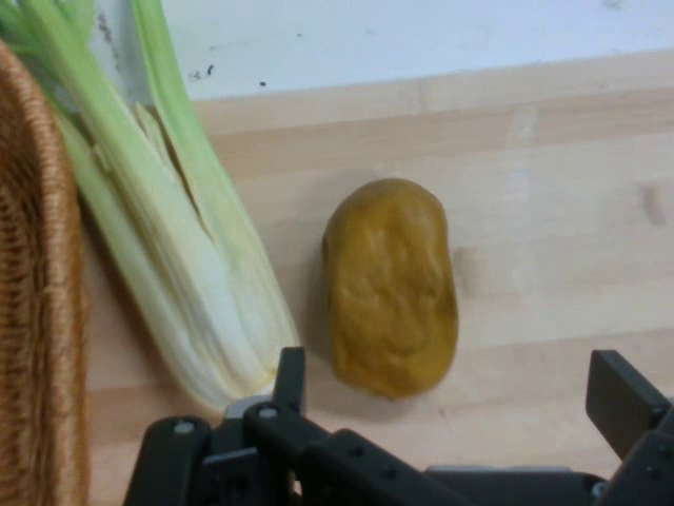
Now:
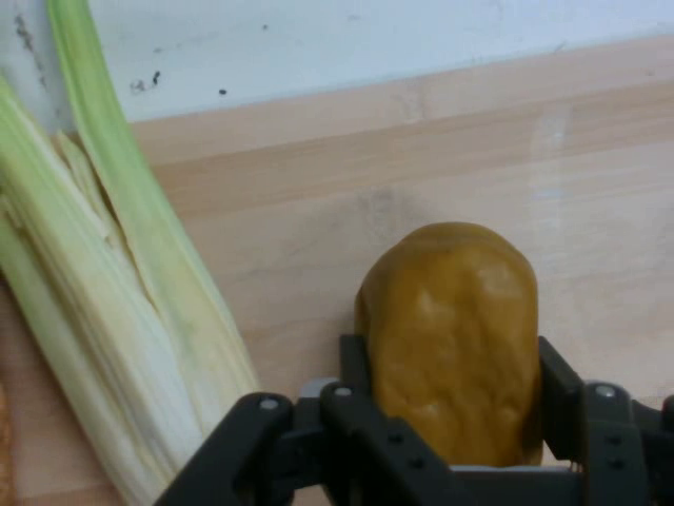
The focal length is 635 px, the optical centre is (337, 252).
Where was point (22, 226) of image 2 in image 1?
[110, 169]
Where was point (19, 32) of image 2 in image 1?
[101, 27]
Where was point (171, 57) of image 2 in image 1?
[224, 53]
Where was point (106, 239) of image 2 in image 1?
[174, 184]
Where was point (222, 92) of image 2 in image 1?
[262, 83]
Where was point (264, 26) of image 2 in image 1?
[299, 34]
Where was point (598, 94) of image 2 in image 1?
[561, 100]
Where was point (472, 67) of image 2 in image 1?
[463, 74]
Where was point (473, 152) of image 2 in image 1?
[460, 139]
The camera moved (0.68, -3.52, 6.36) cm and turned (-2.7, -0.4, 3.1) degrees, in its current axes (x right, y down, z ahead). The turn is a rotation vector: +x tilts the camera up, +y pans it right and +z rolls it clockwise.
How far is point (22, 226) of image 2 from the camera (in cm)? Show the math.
In image 1: (110, 169)
Lens distortion: small
With the camera's turn undone = (110, 169) rotated by (2.7, 0.4, -3.1) degrees = (108, 151)
Shift in x = 108 - 22 = 86 px
Pixels from centre = 108 - 337 = -229 px
Depth = (focal length × move right - pixels from centre × move ahead) / shift = (635 × 0.68 - (-229) × 6.36) / 86 = (431.8 - (-1456.44)) / 86 = 1888.24 / 86 = 22.0 cm
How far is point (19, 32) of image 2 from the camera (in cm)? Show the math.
In image 1: (101, 27)
Lens distortion: small
With the camera's turn undone = (101, 27) rotated by (2.7, 0.4, -3.1) degrees = (89, 7)
Shift in x = 89 - 19 = 70 px
Pixels from centre = 89 - 337 = -248 px
Depth = (focal length × move right - pixels from centre × move ahead) / shift = (635 × 0.68 - (-248) × 6.36) / 70 = (431.8 - (-1577.28)) / 70 = 2009.08 / 70 = 28.7 cm
